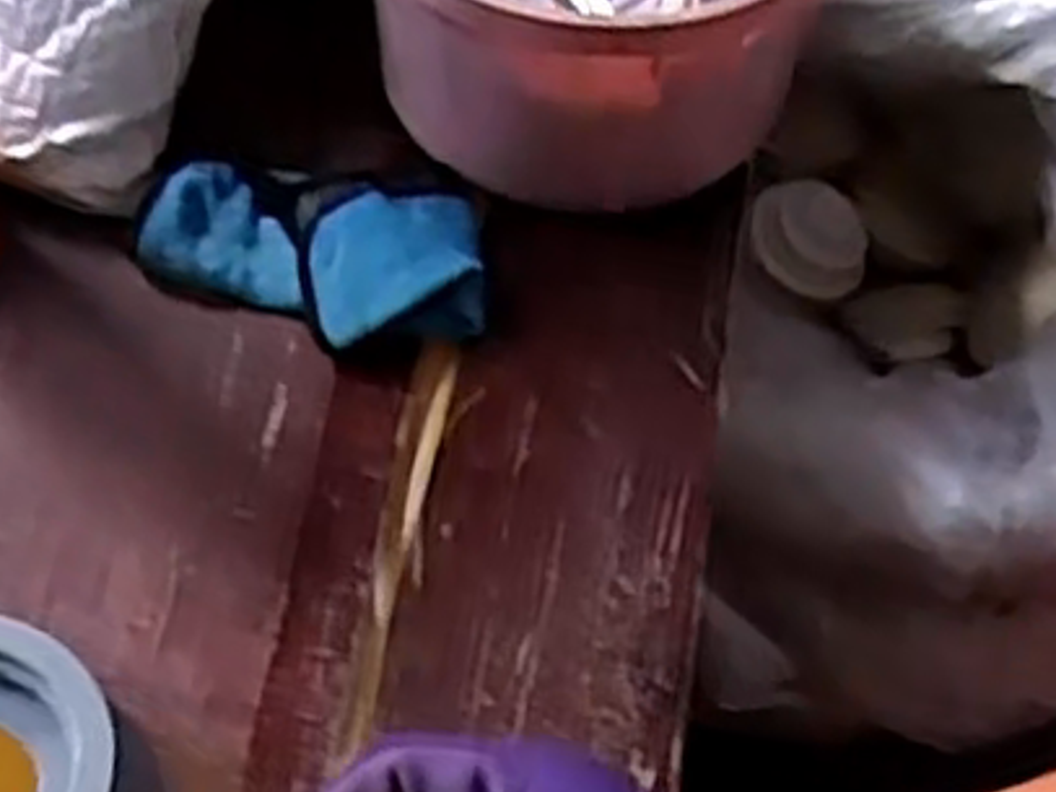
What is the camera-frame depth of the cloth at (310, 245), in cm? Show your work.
Opposite edges: (133, 243), (487, 279)
Real span parallel to the image plane ≈ 16.2 cm
Apparent span = √((487 - 133)² + (279 - 243)²) = 356 px
Focal length ≈ 1710 px
Depth = focal length × real span / apparent span = 1710 × 16.2 / 356 = 77.8 cm
